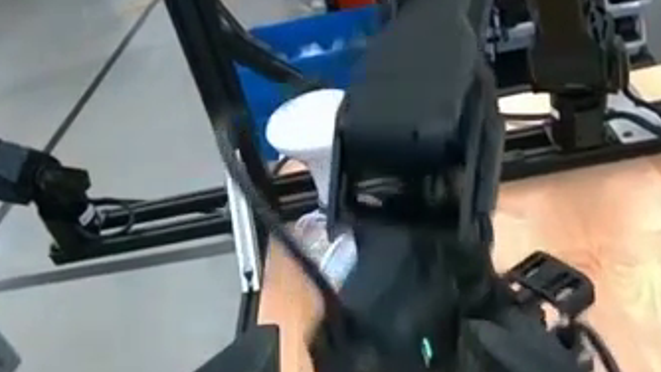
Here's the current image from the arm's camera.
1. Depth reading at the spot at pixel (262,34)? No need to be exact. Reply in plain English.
Roughly 2697 mm from the viewpoint.
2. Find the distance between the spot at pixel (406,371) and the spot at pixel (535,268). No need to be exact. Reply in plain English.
The distance is about 187 mm.
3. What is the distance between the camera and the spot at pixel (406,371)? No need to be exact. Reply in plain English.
Approximately 289 mm.
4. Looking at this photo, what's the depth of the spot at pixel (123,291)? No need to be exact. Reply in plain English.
It's 2116 mm away.
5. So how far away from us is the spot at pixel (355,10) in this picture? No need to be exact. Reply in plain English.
That's 2583 mm.
